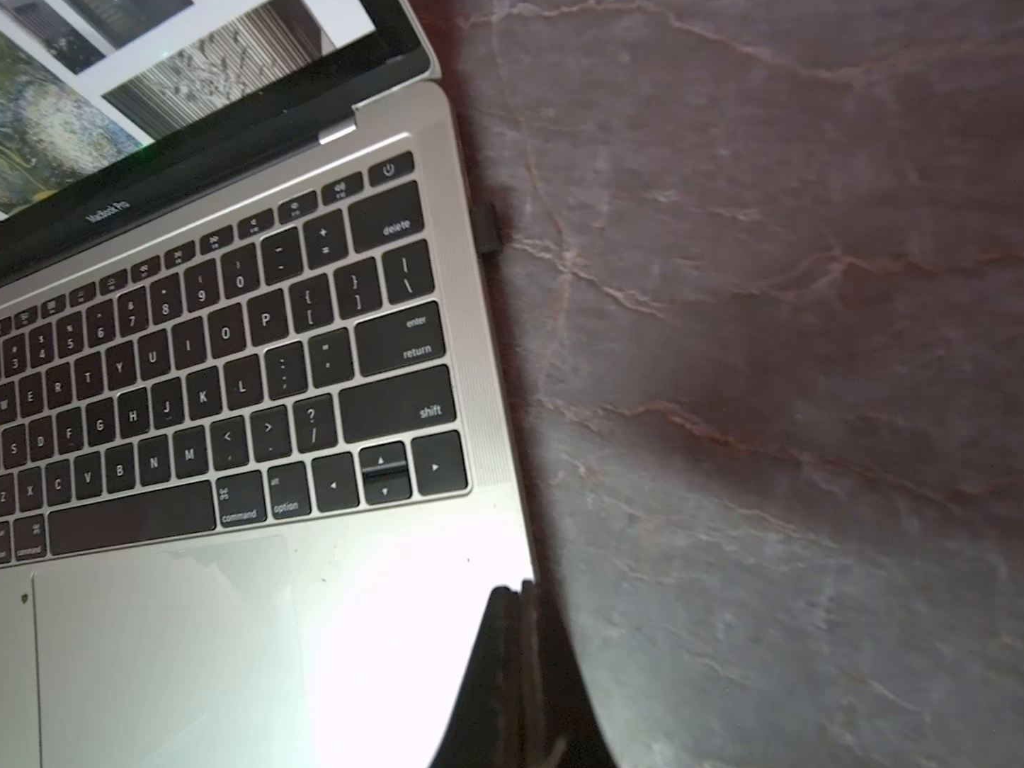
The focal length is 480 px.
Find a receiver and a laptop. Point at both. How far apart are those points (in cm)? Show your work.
Receiver: pixel (488, 227), depth: about 15.1 cm
Laptop: pixel (256, 661), depth: about 16.5 cm
Difference across the image: about 16.0 cm
Depth difference = 16.5 - 15.1 = 1.4 cm
Total distance = sqrt(difference across the image^2 + depth difference^2) = sqrt(16.0^2 + 1.4^2) = 16.1 cm
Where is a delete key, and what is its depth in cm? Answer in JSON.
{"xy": [394, 219], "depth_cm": 15.8}
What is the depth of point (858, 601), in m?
0.117
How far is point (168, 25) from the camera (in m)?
0.144
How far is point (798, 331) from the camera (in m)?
0.125
